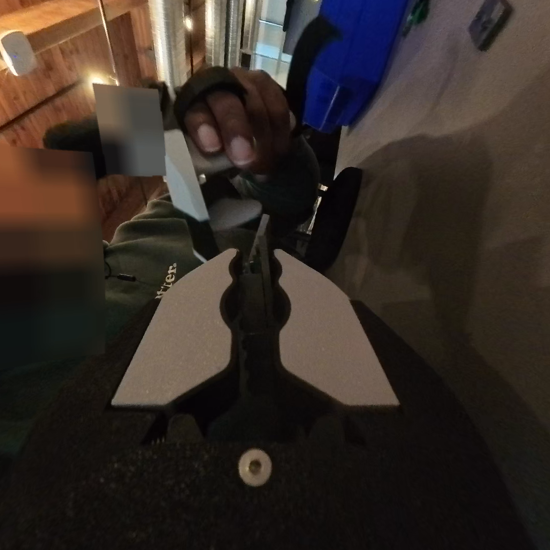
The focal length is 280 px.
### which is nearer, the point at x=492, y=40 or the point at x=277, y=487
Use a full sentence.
Between the point at x=492, y=40 and the point at x=277, y=487, the one more in the foreground is the point at x=277, y=487.

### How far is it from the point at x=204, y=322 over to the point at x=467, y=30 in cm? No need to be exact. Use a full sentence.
Taking depth into account, the point at x=204, y=322 and the point at x=467, y=30 are 23 centimeters apart.

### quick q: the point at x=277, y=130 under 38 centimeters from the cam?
yes

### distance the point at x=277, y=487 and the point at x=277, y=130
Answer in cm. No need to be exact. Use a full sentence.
Between the point at x=277, y=487 and the point at x=277, y=130, the distance is 21 centimeters.

